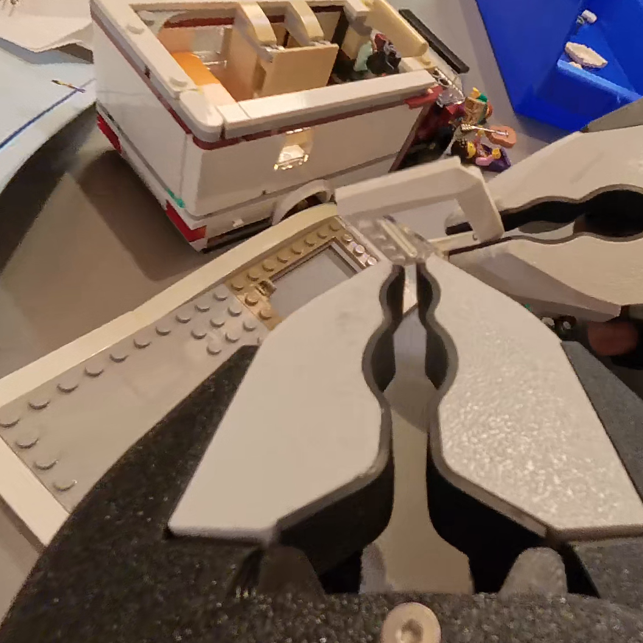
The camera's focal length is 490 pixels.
(1) Which of these is closer to the viewer: pixel <307, 408> or pixel <33, 145>?
Solution: Pixel <307, 408>
(2) Which is closest to the camera between pixel <584, 301> and pixel <277, 12>?
Solution: Pixel <584, 301>
(3) please estimate depth for pixel <59, 411>
Solution: ~16 centimeters
(4) Which is at less depth: pixel <179, 359> or pixel <458, 521>?
Solution: Pixel <458, 521>
